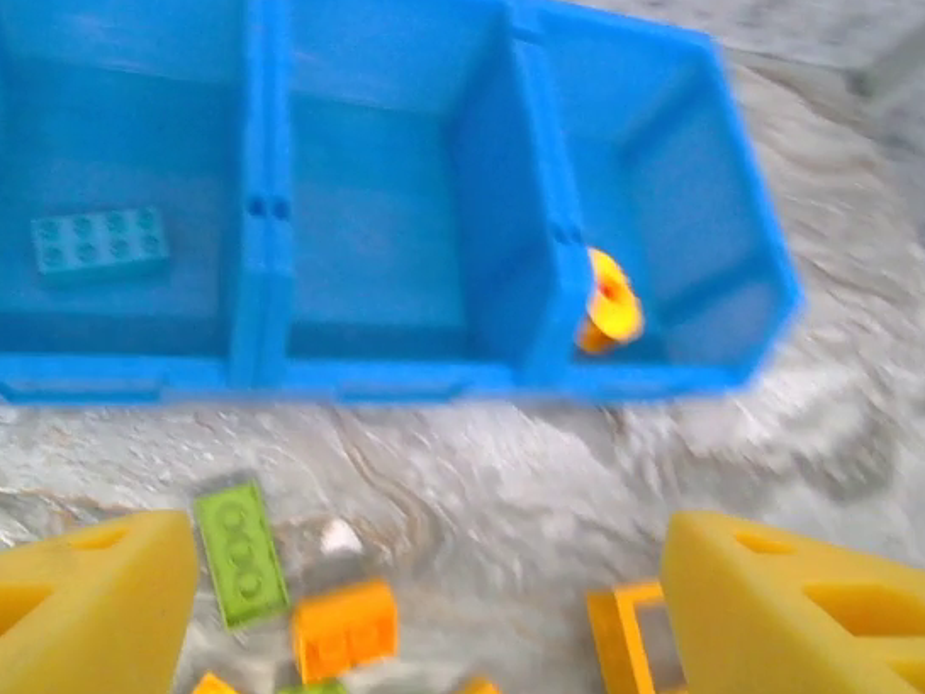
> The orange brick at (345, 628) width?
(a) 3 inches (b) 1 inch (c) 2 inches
(c) 2 inches
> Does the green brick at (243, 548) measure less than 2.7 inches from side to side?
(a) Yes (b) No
(a) Yes
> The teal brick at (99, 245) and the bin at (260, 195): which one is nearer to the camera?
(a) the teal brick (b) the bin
(b) the bin
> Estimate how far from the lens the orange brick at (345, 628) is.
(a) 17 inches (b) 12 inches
(b) 12 inches
